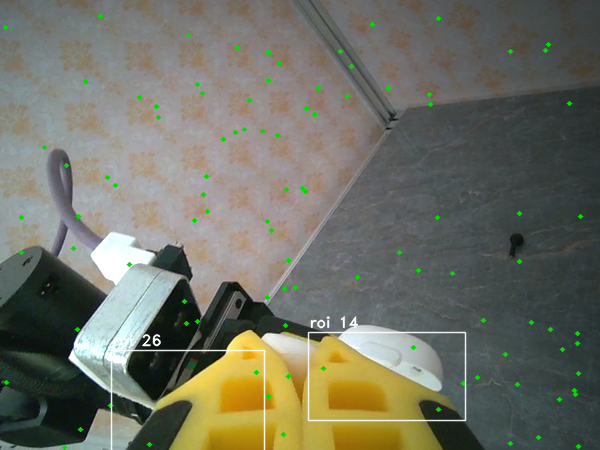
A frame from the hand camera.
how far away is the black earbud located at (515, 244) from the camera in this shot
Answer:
Its depth is about 18.4 in.
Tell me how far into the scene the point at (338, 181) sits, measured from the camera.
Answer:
35.6 in, roughly.
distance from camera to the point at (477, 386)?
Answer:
About 15.8 in from the camera.
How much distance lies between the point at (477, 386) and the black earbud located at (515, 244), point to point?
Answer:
Straight line: 7.3 in.
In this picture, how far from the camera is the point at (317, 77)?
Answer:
Close to 32.4 in.
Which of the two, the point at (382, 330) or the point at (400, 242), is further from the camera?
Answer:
The point at (400, 242) is more distant.
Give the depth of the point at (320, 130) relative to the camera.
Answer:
The camera is 33.5 in from the point at (320, 130).
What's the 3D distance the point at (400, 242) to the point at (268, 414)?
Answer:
roughly 22.7 in
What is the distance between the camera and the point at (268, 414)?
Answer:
The camera is 2.3 in from the point at (268, 414).
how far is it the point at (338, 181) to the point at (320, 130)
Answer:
approx 5.2 in
